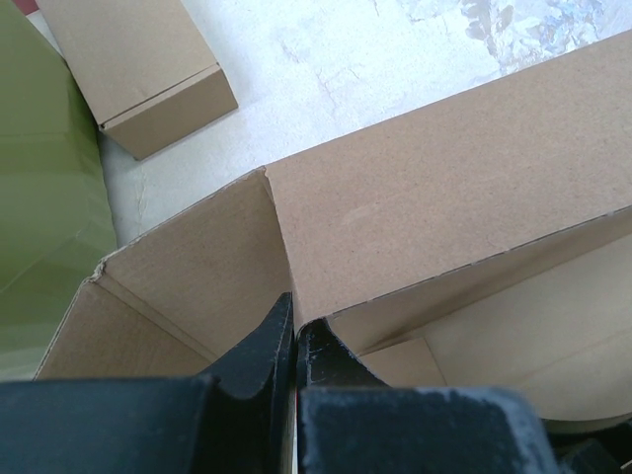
Is the spot at pixel [575, 21] or is the spot at pixel [490, 222] the farther one from the camera?
=> the spot at pixel [575, 21]
Which one is more in the foreground, the spot at pixel [124, 369] or the spot at pixel [199, 133]?
=> the spot at pixel [124, 369]
How much distance separates the camera from the spot at pixel [332, 359]? A rough figure will do.
=> approx. 9 cm
Depth of the spot at pixel [495, 24] from the viewer? A rough figure will do.
=> approx. 32 cm
Could you estimate how far the spot at pixel [571, 141] is from the camera? A rough figure will do.
=> approx. 11 cm
I'd like to know the distance between the spot at pixel [495, 24] and the spot at pixel [575, 21]. A rough figure will do.
=> approx. 7 cm
